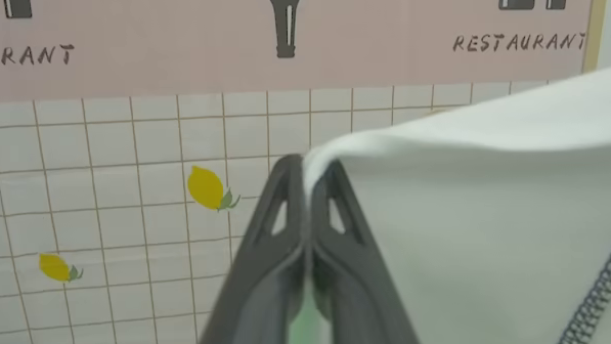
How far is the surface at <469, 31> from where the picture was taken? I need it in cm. Somewhere near 58 cm.
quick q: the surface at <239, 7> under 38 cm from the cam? nope
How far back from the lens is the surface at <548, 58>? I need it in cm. The camera is 61 cm from the surface at <548, 58>.
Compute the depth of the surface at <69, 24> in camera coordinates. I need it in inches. Close to 19 in.
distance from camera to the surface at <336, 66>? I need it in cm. That's 56 cm.
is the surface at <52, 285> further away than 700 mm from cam nope
